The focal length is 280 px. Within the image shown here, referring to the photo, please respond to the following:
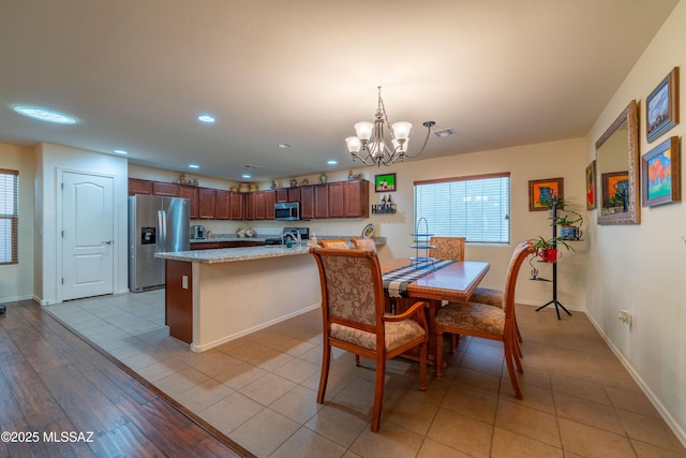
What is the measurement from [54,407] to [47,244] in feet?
11.4

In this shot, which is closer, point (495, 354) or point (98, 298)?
point (495, 354)

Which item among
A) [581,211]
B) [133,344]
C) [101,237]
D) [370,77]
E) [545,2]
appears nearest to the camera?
[545,2]

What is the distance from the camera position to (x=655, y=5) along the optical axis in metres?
1.53

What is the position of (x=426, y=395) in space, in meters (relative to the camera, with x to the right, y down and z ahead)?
(0.57, 1.14, 1.91)

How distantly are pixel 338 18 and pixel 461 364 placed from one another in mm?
2672

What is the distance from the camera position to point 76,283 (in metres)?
4.34

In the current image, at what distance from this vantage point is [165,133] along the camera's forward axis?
3504 mm

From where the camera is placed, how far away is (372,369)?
2.26m

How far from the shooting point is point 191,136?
3.62 m

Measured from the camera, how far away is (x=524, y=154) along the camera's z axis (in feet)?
13.5

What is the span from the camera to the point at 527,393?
1.92 metres

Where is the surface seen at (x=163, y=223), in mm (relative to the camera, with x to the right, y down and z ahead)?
(-3343, -100, 5180)

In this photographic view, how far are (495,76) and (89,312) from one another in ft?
17.5

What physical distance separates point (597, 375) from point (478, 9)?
270cm

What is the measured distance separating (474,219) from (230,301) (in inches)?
149

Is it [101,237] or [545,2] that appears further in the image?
[101,237]

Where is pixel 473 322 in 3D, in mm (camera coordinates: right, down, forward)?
(939, 672, 2006)

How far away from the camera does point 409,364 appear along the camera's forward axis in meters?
2.34

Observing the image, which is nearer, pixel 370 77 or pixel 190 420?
pixel 190 420

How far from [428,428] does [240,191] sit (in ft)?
21.6

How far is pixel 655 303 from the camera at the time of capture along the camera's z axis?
5.97 ft

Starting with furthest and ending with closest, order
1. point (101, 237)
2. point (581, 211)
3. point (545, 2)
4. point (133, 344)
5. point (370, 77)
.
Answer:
point (101, 237) → point (581, 211) → point (133, 344) → point (370, 77) → point (545, 2)
